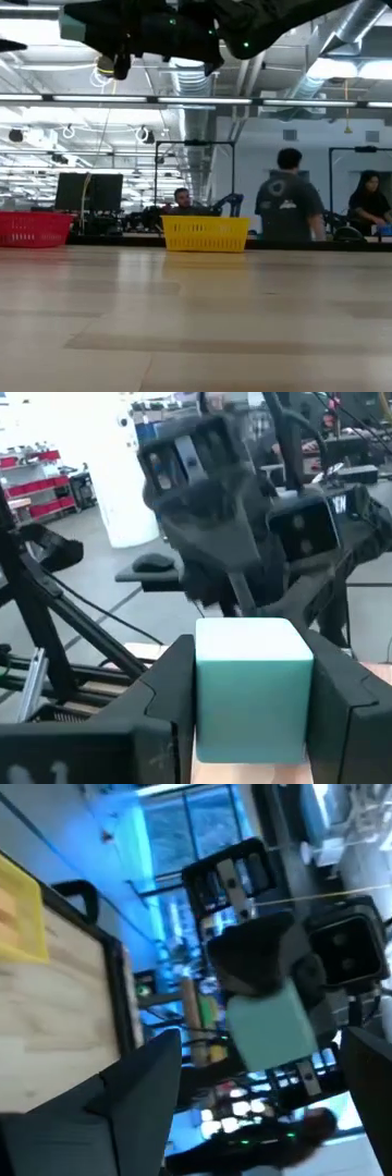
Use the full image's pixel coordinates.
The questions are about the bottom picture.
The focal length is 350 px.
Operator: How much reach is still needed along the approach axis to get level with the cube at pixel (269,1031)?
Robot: ~4.8 centimeters
